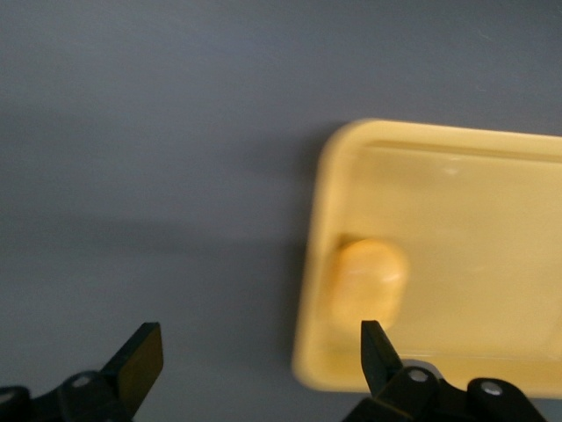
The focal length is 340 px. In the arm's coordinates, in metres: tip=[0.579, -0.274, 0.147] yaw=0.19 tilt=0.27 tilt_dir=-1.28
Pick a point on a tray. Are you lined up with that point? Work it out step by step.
Tray: at (474, 220)
Spot straight below the gripper: (267, 225)
Error right in the picture ≈ 0.191 m
Error up in the picture ≈ 0.000 m
Picture right, in the arm's axes = (cos(yaw), sin(yaw)) = (cos(0.19), sin(0.19)) = (0.982, 0.189)
Picture up, in the arm's axes = (-sin(yaw), cos(yaw)) = (-0.189, 0.982)
Move = error right × picture right + error up × picture up = 0.191 × (0.982, 0.189) + 0.000 × (-0.189, 0.982) = (0.188, 0.036) m
New position = tip + move = (0.579, -0.274) + (0.188, 0.036) = (0.767, -0.238) m
Length of the move = √(0.188² + 0.036²) = 0.191 m
Lined up (within 0.02 m)? 0.191 ≥ 0.02, so no
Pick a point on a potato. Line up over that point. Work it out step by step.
Potato: at (369, 280)
Spot straight below the gripper: (267, 225)
Error right in the picture ≈ 0.083 m
Error up in the picture ≈ -0.033 m
Picture right, in the arm's axes = (cos(yaw), sin(yaw)) = (cos(0.19), sin(0.19)) = (0.982, 0.189)
Picture up, in the arm's axes = (-sin(yaw), cos(yaw)) = (-0.189, 0.982)
Move = error right × picture right + error up × picture up = 0.083 × (0.982, 0.189) + (-0.033) × (-0.189, 0.982) = (0.088, -0.017) m
New position = tip + move = (0.579, -0.274) + (0.088, -0.017) = (0.667, -0.291) m
Length of the move = √(0.088² + (-0.017)²) = 0.090 m
Lined up already (within 0.02 m)? 0.090 ≥ 0.02, so no
